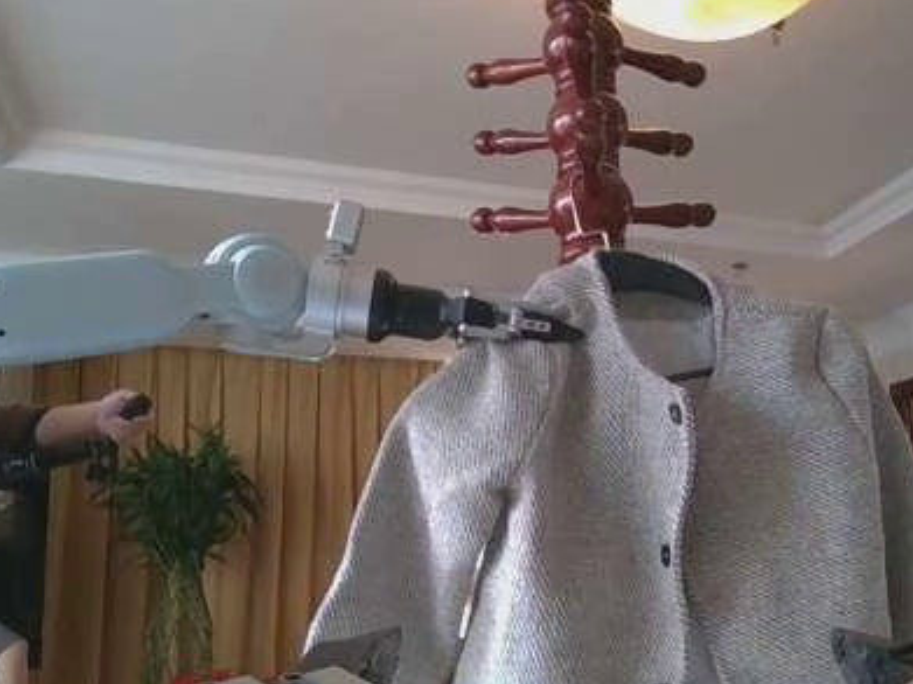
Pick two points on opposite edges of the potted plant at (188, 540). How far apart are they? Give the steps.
Real size: about 100.4 cm
Edges: (166, 444), (212, 642)
Size in the image = sqrt((212 - 166)^2 + (642 - 444)^2) = 203 px
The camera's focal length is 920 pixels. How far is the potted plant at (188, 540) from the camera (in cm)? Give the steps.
Depth = focal length * real size / size in the image = 920 * 100.4 / 203 = 455.0 cm
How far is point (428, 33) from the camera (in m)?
2.76
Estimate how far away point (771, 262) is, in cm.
446.6
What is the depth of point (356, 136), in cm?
336.5
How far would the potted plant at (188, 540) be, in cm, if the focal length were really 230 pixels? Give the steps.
Depth = focal length * real size / size in the image = 230 * 100.4 / 203 = 113.8 cm
